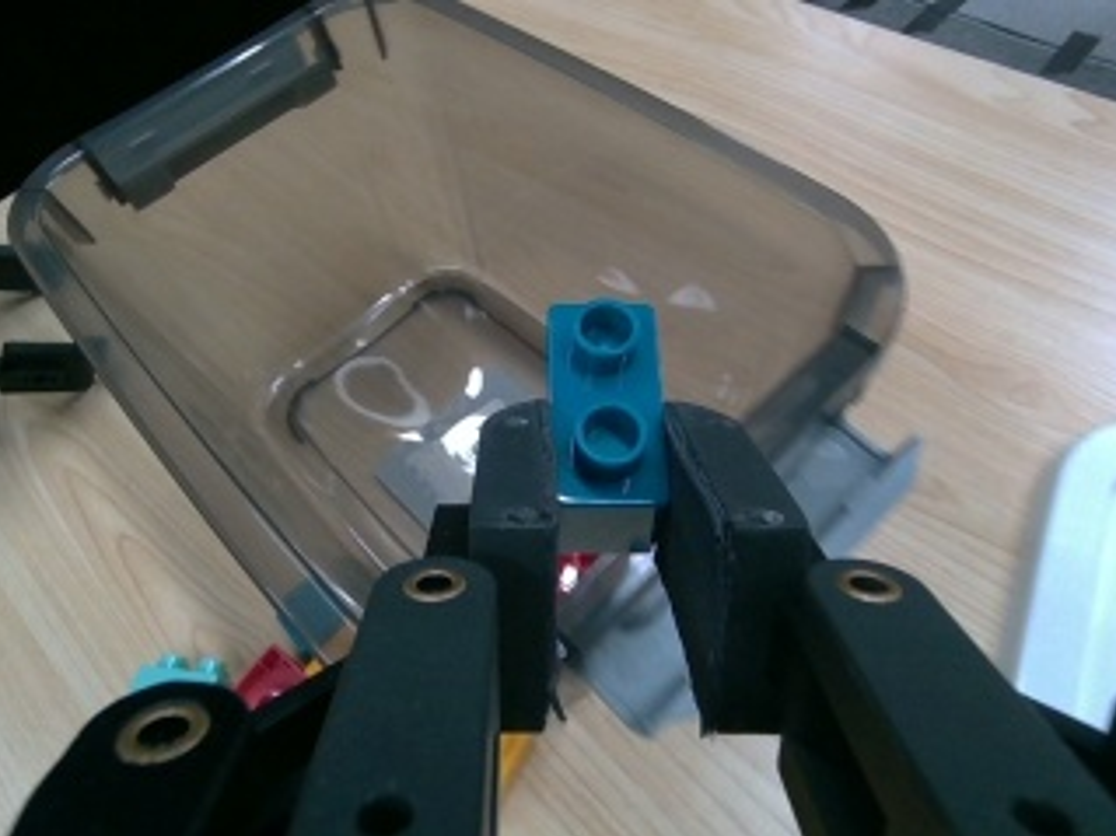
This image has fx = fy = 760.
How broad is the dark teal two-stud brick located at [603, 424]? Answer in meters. 0.016 meters
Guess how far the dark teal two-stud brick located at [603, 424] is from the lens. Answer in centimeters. 10.5 centimeters
